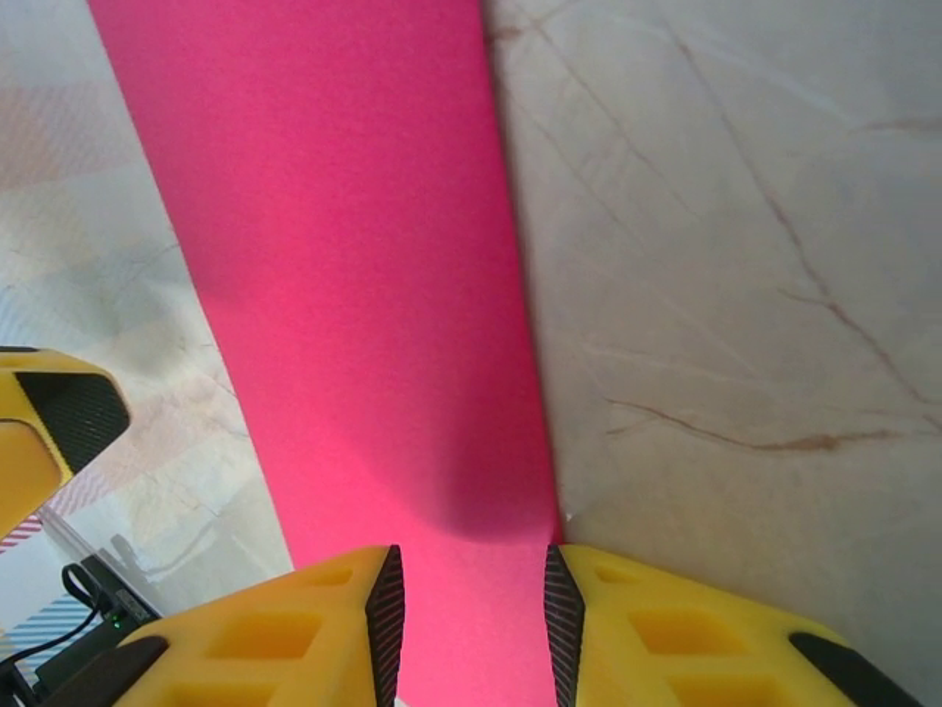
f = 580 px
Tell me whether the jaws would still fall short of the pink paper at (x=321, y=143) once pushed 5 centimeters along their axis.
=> nope
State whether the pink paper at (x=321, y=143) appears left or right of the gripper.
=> left
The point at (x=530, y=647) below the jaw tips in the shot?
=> yep
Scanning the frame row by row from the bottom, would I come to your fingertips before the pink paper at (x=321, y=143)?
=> yep
